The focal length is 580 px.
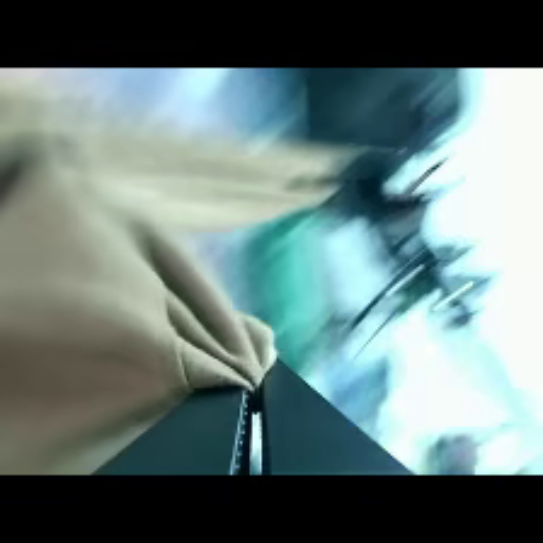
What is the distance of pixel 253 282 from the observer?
936 millimetres

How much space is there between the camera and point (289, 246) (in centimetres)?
105.5

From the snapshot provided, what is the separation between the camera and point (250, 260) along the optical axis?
0.942 meters

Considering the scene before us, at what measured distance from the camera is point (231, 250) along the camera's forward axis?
0.910 metres

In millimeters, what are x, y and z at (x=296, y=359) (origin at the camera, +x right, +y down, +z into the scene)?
(75, 135, 991)

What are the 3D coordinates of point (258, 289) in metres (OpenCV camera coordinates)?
(0.008, 0.014, 0.939)

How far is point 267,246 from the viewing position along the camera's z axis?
38.41 inches

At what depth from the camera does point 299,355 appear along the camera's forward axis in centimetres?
101.4

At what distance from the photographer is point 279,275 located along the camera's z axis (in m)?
0.986

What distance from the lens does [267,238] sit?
3.213 feet

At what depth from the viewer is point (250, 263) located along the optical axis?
3.087ft
